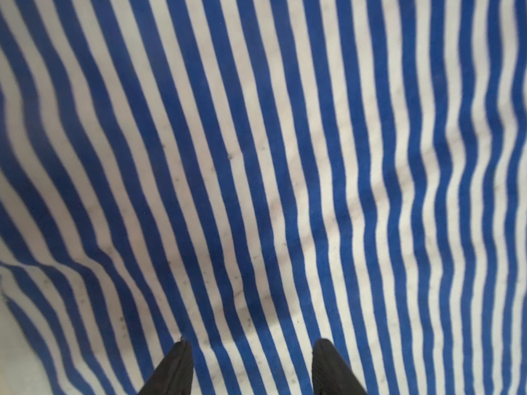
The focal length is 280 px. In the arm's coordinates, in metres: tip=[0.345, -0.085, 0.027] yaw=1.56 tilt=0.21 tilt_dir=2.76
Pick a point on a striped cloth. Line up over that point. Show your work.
Striped cloth: pixel (249, 160)
Going straight down, the gripper lands at: (241, 327)
Error right in the picture: about 0.003 m
Error up in the picture: about 0.063 m
Picture right, in the arm's axes = (cos(yaw), sin(yaw)) = (cos(1.56), sin(1.56)) = (0.011, 1.000)
Picture up, in the arm's axes = (-sin(yaw), cos(yaw)) = (-1.000, 0.011)
Move = error right * picture right + error up * picture up = 0.003 * (0.011, 1.000) + 0.063 * (-1.000, 0.011) = (-0.063, 0.004) m
Target = tip + move = (0.345, -0.085) + (-0.063, 0.004) = (0.282, -0.081) m
Length of the move = sqrt((-0.063)^2 + 0.004^2) = 0.063 m
Lined up before moving (within 0.02 m)? 0.063 >= 0.02, so no
